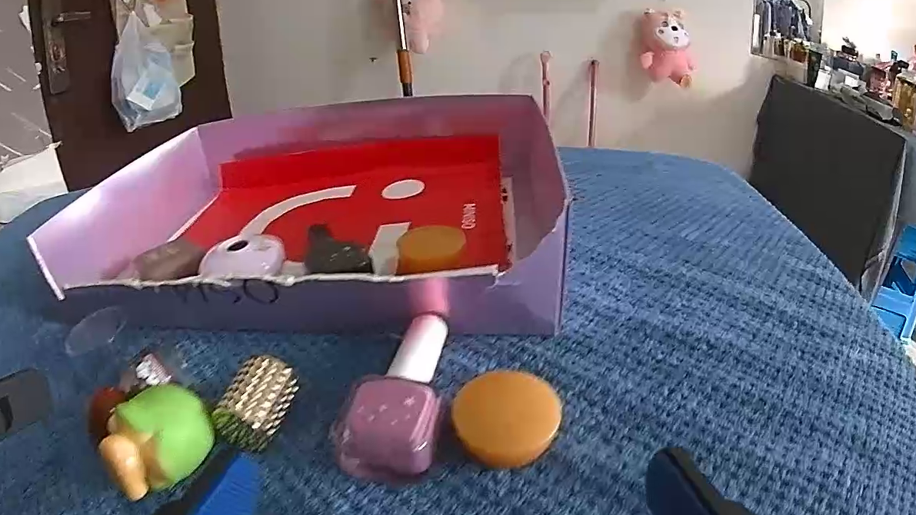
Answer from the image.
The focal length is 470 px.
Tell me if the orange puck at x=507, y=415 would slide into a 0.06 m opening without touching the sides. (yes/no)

Yes

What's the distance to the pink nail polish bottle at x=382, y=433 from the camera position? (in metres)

0.155 m

